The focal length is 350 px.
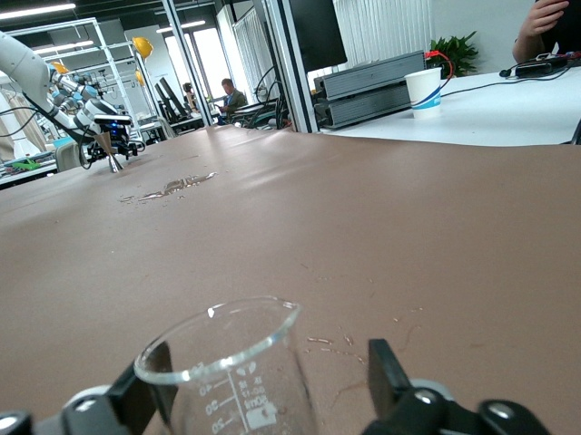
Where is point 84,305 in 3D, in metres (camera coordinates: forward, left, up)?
(0.284, 0.169, -0.071)

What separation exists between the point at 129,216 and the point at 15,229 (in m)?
0.29

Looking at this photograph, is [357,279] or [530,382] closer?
[530,382]

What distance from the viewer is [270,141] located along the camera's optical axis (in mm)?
821

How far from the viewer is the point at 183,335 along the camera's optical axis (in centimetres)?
18.2

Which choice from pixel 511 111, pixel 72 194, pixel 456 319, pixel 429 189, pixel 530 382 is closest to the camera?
pixel 530 382

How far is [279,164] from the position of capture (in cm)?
57.8

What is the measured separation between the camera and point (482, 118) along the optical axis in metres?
0.57

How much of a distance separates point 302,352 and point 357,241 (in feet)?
0.38

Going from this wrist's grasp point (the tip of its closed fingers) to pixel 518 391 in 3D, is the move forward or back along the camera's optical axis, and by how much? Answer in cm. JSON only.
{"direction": "back", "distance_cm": 3.4}

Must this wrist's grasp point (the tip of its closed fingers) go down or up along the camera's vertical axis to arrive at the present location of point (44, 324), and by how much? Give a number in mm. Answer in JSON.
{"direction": "down", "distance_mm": 23}

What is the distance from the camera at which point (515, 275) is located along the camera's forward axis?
0.19 metres

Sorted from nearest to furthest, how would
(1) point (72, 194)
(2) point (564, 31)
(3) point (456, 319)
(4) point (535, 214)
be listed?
(3) point (456, 319)
(4) point (535, 214)
(1) point (72, 194)
(2) point (564, 31)

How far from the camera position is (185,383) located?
0.407 feet

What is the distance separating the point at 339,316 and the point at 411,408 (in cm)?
9.4

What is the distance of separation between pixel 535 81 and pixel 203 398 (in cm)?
93.2

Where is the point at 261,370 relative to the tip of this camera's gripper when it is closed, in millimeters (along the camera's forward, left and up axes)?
(-24, 1, -1)

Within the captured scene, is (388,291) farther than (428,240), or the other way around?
(428,240)

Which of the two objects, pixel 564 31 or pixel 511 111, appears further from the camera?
pixel 564 31

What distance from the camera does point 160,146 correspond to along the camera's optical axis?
1490 mm

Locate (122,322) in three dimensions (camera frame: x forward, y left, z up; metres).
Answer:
(0.247, 0.121, -0.073)

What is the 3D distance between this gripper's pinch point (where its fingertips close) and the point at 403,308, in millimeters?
75

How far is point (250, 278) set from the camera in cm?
25.9

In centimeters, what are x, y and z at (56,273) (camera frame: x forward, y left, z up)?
(37.1, 25.1, -5.8)

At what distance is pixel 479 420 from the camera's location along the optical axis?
0.324ft

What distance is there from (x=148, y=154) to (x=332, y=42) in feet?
2.48

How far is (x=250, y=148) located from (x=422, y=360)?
0.72 m
